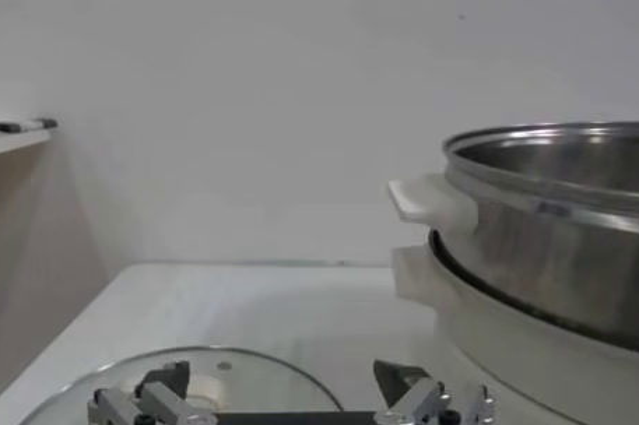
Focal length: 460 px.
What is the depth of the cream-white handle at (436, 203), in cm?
27.3
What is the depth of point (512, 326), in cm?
26.2
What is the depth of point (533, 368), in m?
0.262
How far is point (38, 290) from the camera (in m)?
0.776
